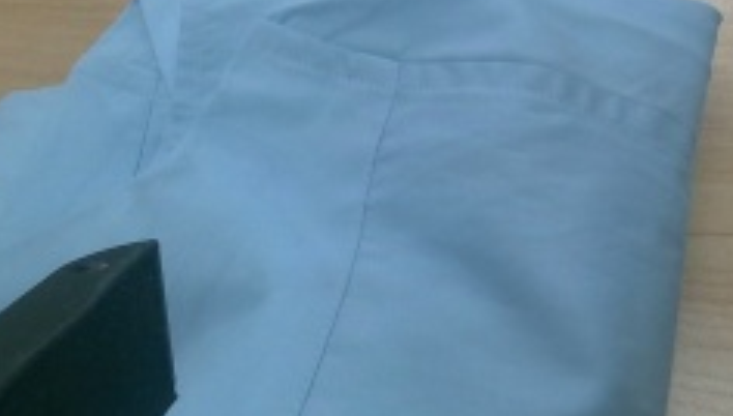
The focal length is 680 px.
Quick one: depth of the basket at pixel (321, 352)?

Not in view

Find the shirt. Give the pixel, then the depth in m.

(417, 284), 0.145m

